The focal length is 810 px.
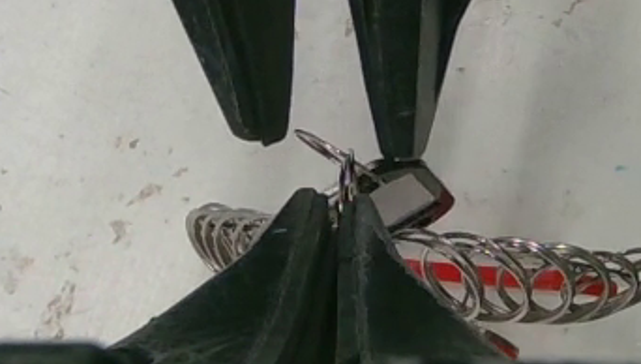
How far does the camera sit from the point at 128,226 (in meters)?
0.29

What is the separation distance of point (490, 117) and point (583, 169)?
36mm

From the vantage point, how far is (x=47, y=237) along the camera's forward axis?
300 mm

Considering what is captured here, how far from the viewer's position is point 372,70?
0.14m

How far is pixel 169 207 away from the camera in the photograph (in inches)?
11.56

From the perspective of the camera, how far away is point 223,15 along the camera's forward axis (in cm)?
14.2

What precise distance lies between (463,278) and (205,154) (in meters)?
0.15

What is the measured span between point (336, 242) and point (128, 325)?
0.560ft

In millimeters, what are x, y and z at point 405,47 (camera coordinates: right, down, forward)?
(15, -23, 135)

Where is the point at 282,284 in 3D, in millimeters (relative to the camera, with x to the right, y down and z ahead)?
(-4, 12, 98)

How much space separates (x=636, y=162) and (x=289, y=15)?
5.91 inches

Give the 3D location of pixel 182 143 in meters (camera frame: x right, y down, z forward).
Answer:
(-0.050, -0.015, 0.301)

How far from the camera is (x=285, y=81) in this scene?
16.7cm

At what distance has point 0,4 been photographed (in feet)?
1.11

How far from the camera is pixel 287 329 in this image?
8.6 cm

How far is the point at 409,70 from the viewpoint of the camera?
0.14 metres
